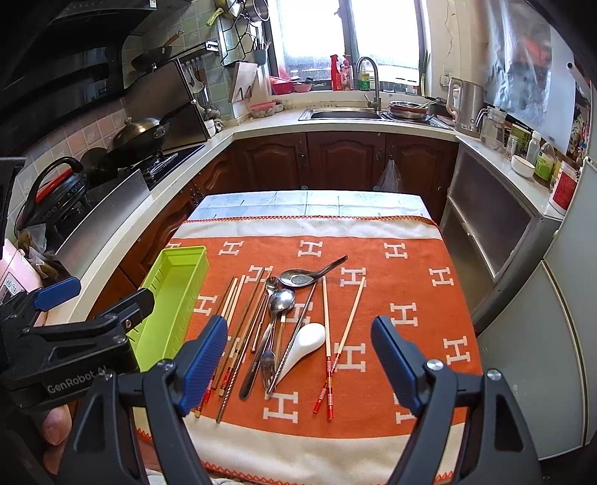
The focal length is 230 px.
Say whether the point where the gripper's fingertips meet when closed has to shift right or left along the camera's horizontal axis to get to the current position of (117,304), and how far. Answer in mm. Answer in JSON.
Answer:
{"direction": "left", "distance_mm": 109}

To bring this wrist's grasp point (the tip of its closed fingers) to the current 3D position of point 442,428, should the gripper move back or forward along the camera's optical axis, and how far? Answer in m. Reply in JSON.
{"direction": "back", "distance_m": 0.085}

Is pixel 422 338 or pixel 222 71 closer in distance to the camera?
pixel 422 338

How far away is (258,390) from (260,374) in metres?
0.024

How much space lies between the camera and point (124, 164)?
0.633 meters

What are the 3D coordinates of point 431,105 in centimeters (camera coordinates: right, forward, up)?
(79.1, 96.6, 90.4)

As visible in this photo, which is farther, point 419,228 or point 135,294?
point 419,228

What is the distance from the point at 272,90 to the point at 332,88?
1.303 feet

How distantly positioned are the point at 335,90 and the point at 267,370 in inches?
61.35

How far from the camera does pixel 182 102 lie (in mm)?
725

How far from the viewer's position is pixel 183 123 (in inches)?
32.60

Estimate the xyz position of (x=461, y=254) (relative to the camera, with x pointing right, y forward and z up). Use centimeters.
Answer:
(75.4, 86.6, 1.4)

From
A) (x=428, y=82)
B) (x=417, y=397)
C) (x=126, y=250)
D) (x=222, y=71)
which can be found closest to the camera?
(x=417, y=397)

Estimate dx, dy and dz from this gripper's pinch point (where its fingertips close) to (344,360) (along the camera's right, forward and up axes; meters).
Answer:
(0.063, 0.165, -0.108)

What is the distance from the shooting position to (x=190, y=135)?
34.78 inches

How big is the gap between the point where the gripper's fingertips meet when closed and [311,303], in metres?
0.243

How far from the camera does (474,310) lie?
2.374 feet

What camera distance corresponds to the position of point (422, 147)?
868 millimetres

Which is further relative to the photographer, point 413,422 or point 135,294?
point 413,422

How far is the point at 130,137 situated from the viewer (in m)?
0.552

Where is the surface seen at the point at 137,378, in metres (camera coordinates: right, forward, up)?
(-0.065, 0.065, -0.049)

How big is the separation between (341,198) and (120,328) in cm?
58.2

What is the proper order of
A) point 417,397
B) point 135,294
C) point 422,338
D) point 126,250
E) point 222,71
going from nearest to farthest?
1. point 417,397
2. point 135,294
3. point 422,338
4. point 126,250
5. point 222,71

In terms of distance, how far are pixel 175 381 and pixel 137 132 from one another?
2.836ft

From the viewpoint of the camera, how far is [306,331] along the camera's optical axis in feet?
1.052

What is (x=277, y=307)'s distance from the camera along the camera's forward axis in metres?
0.359

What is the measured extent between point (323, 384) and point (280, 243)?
29.8 centimetres
